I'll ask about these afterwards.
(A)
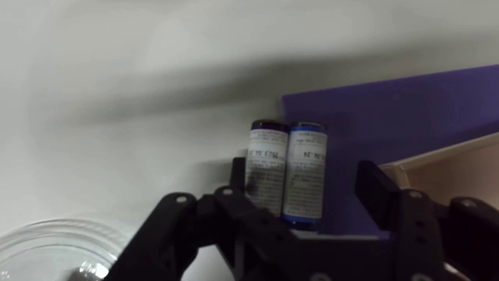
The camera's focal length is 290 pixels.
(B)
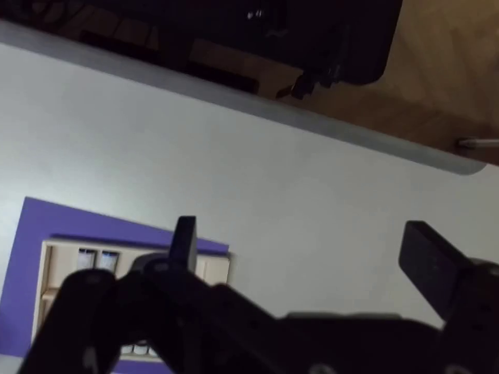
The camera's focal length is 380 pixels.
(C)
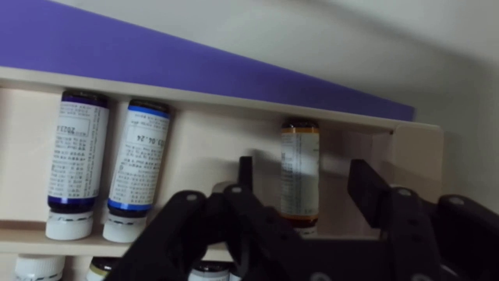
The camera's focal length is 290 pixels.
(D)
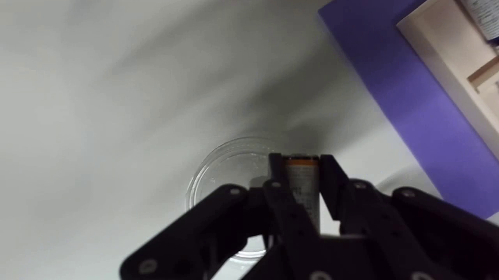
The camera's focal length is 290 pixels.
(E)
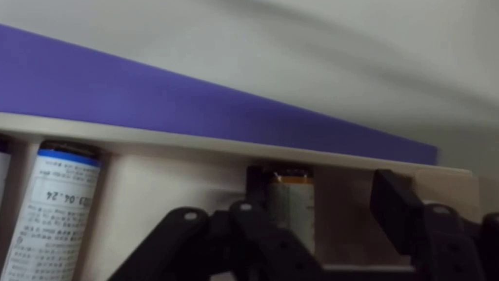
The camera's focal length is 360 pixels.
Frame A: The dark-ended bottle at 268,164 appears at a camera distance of 16.4 cm.
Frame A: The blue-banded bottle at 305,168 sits 16.4 cm from the camera.
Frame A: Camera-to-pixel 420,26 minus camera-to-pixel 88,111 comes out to 3.7 cm.
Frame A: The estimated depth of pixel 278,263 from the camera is 7.5 cm.
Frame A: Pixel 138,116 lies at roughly 18.3 cm from the camera.
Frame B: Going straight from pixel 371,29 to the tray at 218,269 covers 45.9 cm.
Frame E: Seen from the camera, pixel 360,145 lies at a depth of 19.6 cm.
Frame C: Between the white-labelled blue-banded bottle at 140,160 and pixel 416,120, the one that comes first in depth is the white-labelled blue-banded bottle at 140,160.
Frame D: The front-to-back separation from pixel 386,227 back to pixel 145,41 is 18.6 cm.
